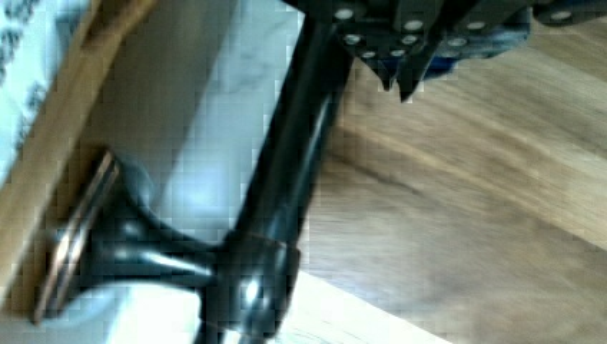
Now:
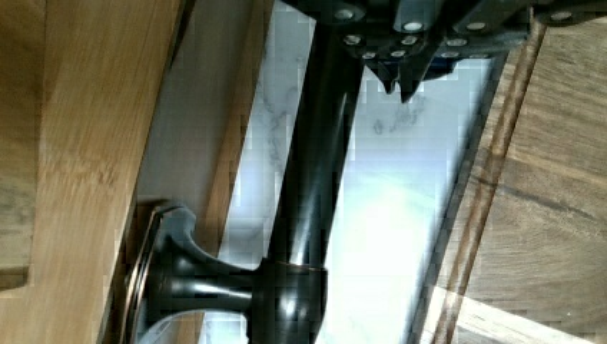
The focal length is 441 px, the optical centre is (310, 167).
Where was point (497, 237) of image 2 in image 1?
[321, 203]
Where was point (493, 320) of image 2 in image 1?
[305, 290]
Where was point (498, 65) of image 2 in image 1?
hidden
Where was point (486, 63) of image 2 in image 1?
hidden
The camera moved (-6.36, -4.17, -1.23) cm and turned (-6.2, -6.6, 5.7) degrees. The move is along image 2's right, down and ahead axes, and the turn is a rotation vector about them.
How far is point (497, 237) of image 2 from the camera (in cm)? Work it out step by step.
In image 1: (321, 203)
Lens distortion: small
Corrected for the turn = (321, 203) rotated by (6.2, 6.6, -5.7) degrees = (373, 152)
Shift in x = 373 - 497 = -124 px
Pixels from centre = 373 - 310 = 63 px
Depth = (focal length * move right - pixels from centre * move ahead) / shift = (441 * (-6.36) - 63 * (-1.23)) / (-124) = (-2804.76 - (-77.49)) / (-124) = -2727.27 / (-124) = 22.0 cm
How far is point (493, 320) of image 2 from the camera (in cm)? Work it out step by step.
In image 1: (305, 290)
Lens distortion: small
Corrected for the turn = (305, 290) rotated by (6.2, 6.6, -5.7) degrees = (365, 238)
Shift in x = 365 - 493 = -128 px
Pixels from centre = 365 - 310 = 55 px
Depth = (focal length * move right - pixels from centre * move ahead) / shift = (441 * (-6.36) - 55 * (-1.23)) / (-128) = (-2804.76 - (-67.65)) / (-128) = -2737.11 / (-128) = 21.4 cm
